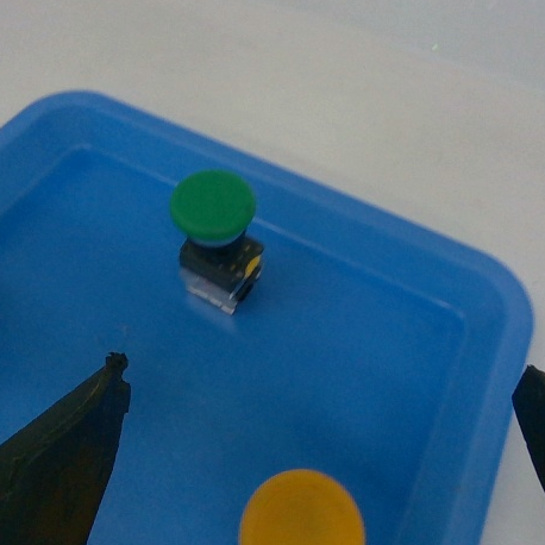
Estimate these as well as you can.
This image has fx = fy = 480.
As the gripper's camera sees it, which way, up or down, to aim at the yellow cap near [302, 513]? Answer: down
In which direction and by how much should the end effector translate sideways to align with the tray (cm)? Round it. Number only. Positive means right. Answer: +4
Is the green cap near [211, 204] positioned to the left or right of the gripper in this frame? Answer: left
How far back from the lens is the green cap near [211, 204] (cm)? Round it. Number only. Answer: 21
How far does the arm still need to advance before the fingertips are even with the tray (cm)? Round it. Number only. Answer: 14
